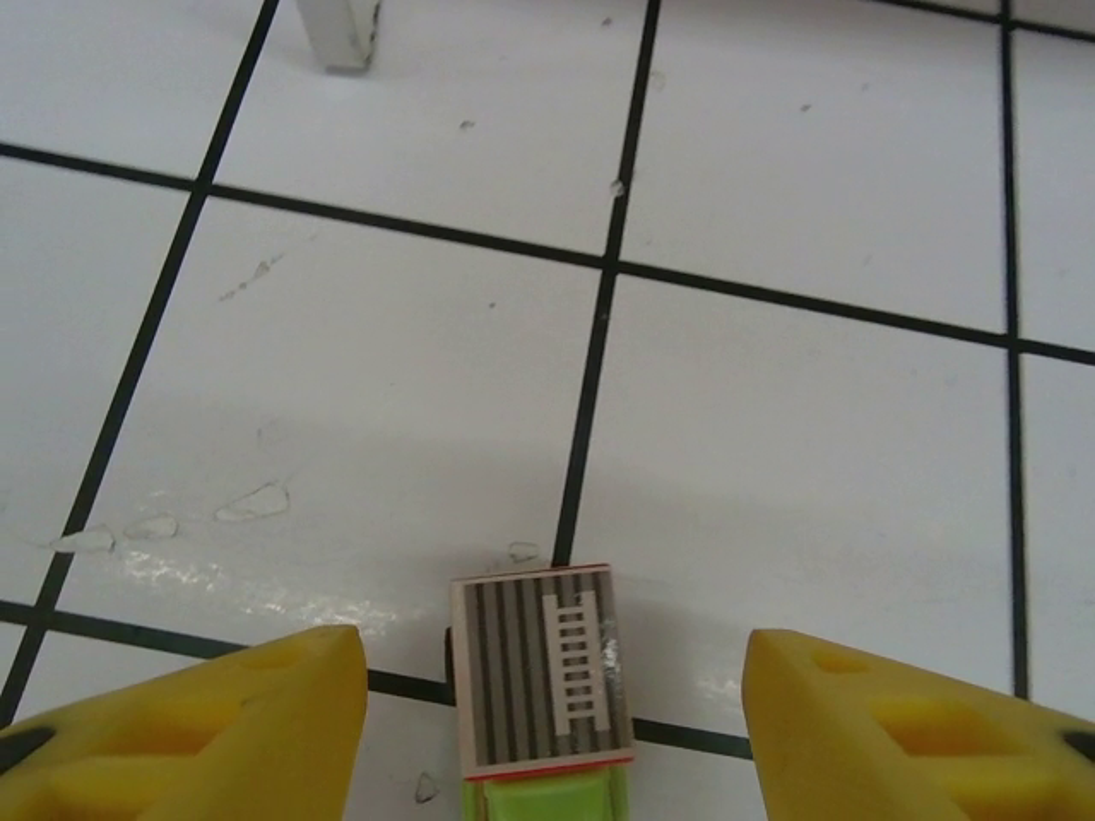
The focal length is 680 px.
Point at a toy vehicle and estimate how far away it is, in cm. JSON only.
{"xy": [534, 642], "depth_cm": 10.3}
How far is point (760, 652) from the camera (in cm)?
8.8
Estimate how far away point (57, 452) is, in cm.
14.2
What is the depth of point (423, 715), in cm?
13.2
